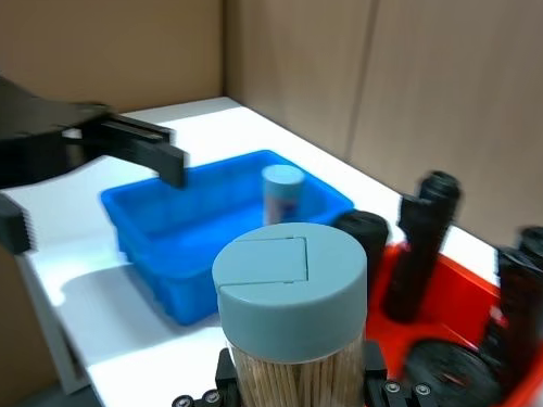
### Find the distance between the spot at pixel (451, 140) and the camera. Report lengths in millimeters. A rough figure will do. Answer in a sentence.
The spot at pixel (451, 140) is at a depth of 585 mm.

### Find the distance between the spot at pixel (528, 141) and the camera. Report lengths in millimeters. A rough figure will do. Answer in a sentence.
The spot at pixel (528, 141) is at a depth of 504 mm.

### Find the distance between the spot at pixel (519, 315) and the camera. Report lengths in millimeters. A rough figure will do. Answer in a sentence.
The spot at pixel (519, 315) is at a depth of 314 mm.

### Find the distance between the spot at pixel (328, 51) and the camera. Report lengths in millimeters. A rough figure will do. Answer in a sentence.
The spot at pixel (328, 51) is at a depth of 718 mm.

### Find the distance between the spot at pixel (66, 250) and the camera. Report lengths in millimeters. A rough figure will do. Answer in a sentence.
The spot at pixel (66, 250) is at a depth of 504 mm.

### Find the distance between the spot at pixel (476, 342) and the camera. Report lengths in millimeters. A rough figure will do. Answer in a sentence.
The spot at pixel (476, 342) is at a depth of 413 mm.

### Guess how far the spot at pixel (243, 254) is from the lens. Report lengths in millimeters. A rough figure will do. Answer in a sentence.
Seen from the camera, the spot at pixel (243, 254) lies at a depth of 132 mm.

### Calculate the distance from the spot at pixel (451, 140) to the spot at pixel (476, 342). Report lengths in millimeters. A rough figure will do. Answer in a sentence.
The 3D distance between the spot at pixel (451, 140) and the spot at pixel (476, 342) comes to 288 mm.

